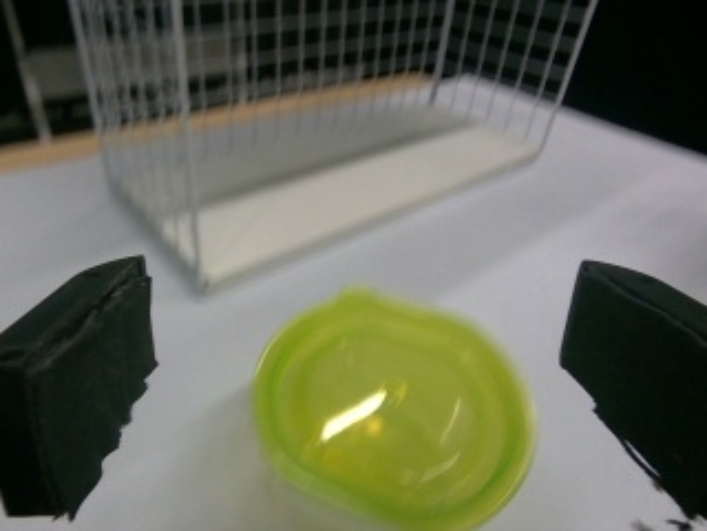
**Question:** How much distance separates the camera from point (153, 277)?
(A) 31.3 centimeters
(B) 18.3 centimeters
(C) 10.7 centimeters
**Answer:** (A)

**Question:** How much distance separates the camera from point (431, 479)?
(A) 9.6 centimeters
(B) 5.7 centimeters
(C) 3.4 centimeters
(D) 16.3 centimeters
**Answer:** (D)

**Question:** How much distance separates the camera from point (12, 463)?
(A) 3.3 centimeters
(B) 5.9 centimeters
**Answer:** (B)

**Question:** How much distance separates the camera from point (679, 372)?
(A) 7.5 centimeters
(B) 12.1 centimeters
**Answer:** (A)

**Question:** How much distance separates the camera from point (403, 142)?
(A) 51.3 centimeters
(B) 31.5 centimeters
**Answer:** (A)

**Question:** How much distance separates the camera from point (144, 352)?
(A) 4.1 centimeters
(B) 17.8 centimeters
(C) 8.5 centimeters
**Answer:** (C)

